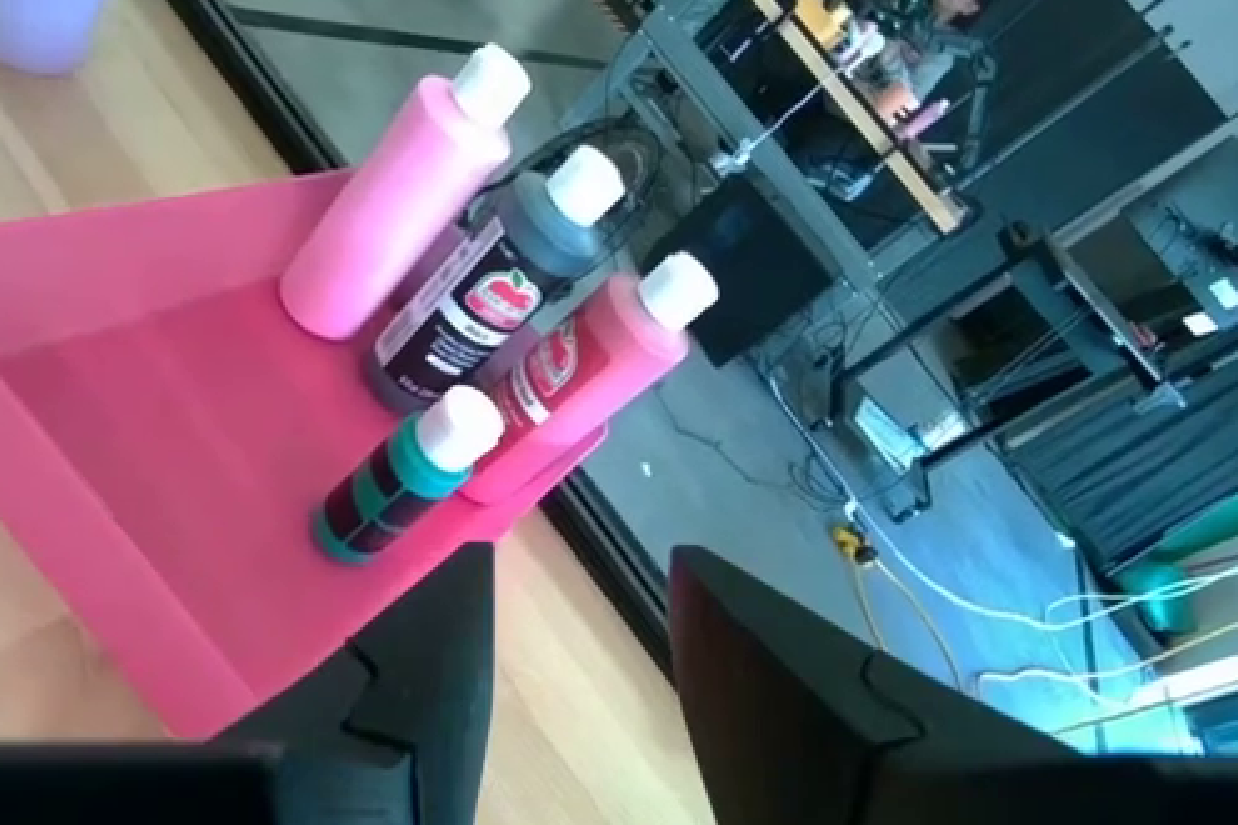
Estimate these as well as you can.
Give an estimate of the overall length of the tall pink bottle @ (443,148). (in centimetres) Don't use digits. Sixteen centimetres.
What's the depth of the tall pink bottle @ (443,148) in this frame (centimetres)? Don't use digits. Thirty-four centimetres.
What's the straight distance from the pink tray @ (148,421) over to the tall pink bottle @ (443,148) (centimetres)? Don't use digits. Seventeen centimetres.
